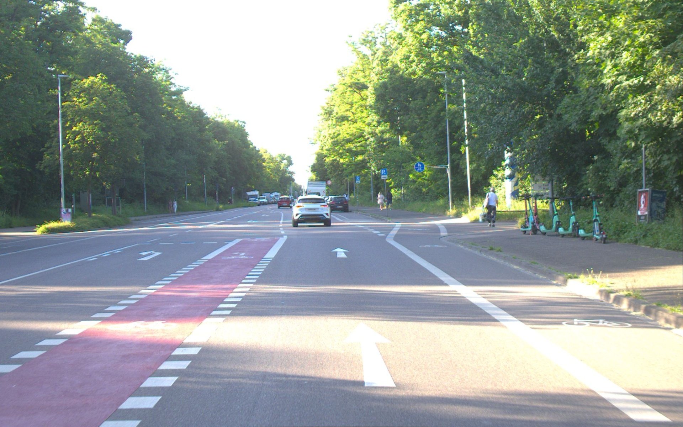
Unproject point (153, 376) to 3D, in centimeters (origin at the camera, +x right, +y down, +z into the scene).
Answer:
(-156, 140, 1028)

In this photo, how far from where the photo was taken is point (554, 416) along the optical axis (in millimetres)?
8593

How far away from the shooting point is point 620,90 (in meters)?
31.6

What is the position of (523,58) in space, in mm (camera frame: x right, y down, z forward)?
(6056, -4916, 40036)

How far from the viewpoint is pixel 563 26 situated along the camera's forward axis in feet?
129

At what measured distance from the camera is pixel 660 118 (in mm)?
30122

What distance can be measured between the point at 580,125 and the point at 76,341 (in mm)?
29762

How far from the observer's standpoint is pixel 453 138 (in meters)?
77.1

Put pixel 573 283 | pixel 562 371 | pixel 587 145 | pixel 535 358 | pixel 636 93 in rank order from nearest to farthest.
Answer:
pixel 562 371 → pixel 535 358 → pixel 573 283 → pixel 636 93 → pixel 587 145

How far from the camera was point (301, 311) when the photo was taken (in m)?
16.0

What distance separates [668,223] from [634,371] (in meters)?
18.1

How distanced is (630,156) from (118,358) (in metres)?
25.6

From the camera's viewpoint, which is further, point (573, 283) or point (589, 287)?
point (573, 283)

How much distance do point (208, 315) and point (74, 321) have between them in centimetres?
167

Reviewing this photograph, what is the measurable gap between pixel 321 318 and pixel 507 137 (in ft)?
85.9

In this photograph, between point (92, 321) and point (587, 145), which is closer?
point (92, 321)

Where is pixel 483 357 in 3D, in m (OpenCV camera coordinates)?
(1.37, 1.40, 11.60)

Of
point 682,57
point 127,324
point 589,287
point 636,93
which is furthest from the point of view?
point 636,93

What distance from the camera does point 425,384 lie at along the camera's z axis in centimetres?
987

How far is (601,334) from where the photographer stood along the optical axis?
44.4 ft

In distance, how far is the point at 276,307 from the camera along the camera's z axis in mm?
16459

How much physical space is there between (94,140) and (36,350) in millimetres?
61672

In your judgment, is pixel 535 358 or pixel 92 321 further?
pixel 92 321
